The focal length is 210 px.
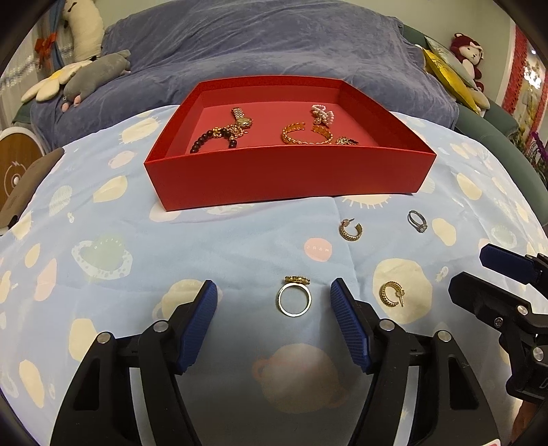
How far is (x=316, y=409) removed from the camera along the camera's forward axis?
0.080 metres

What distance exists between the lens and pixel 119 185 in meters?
0.176

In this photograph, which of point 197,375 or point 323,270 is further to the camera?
point 323,270

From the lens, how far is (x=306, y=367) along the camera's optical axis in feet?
0.314

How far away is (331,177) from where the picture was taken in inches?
6.11

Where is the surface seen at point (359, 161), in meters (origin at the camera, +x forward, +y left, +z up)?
(0.145, -0.063, 0.052)

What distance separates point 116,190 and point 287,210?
175 mm

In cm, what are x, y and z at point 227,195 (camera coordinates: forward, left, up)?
(15.6, 3.6, 2.6)

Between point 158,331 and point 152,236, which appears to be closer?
point 158,331

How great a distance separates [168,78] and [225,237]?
2.638ft

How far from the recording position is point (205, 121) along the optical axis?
25.9 centimetres

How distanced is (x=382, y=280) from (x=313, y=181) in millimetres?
88

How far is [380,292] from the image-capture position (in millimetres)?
124

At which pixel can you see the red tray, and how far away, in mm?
(284, 178), 151 mm

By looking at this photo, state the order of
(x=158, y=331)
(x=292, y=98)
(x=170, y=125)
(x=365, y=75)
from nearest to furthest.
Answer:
(x=158, y=331) < (x=170, y=125) < (x=292, y=98) < (x=365, y=75)

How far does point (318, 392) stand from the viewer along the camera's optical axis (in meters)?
0.087

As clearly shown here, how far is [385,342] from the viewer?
0.213 ft

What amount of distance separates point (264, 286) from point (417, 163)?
0.532 feet
